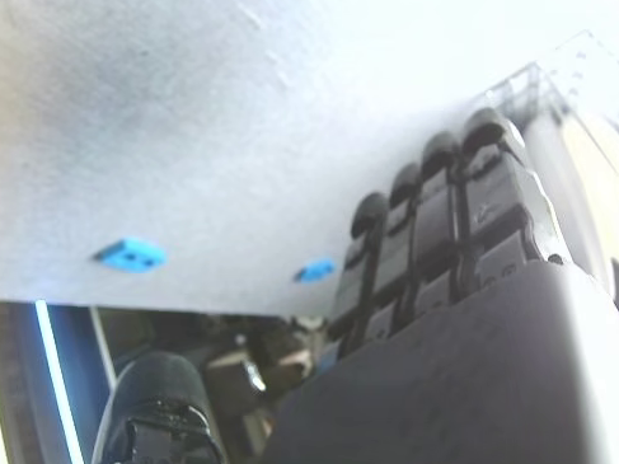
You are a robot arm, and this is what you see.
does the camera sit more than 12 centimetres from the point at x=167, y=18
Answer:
yes
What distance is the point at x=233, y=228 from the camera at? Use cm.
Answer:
around 37 centimetres
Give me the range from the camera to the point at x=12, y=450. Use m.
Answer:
around 0.48 metres
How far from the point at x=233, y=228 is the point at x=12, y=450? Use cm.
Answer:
around 38 centimetres
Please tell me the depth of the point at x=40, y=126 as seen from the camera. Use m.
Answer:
around 0.22 metres
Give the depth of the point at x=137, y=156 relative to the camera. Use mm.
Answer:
around 259 millimetres
